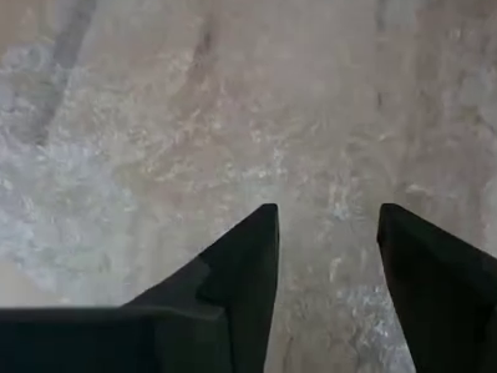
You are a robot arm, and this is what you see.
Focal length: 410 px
How far is the flat wrap at (268, 86) from the fingertips, broken down into sideways, up-down and forward-back? Measure in cm. Reply in plain English.

Getting the fingertips onto the flat wrap at (268, 86) requires moving 2.1 cm left, 2.8 cm up and 4.8 cm forward.

